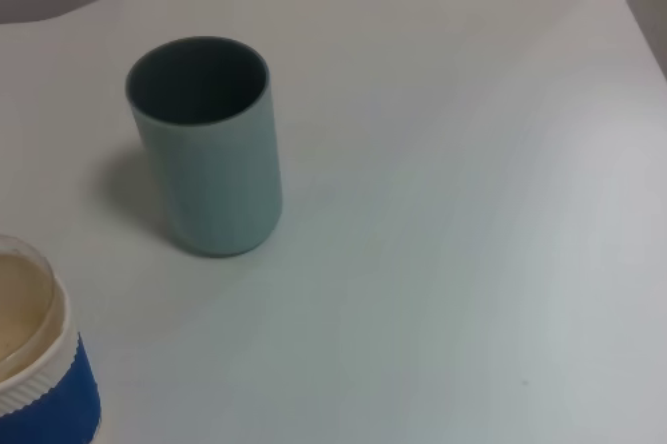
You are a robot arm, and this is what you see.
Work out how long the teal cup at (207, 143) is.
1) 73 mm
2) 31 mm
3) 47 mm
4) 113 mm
4) 113 mm
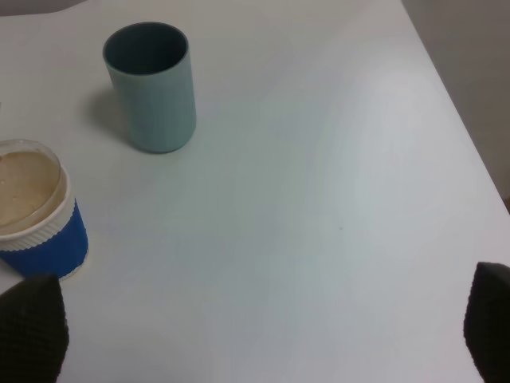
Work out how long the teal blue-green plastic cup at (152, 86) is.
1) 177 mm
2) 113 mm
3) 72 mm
2) 113 mm
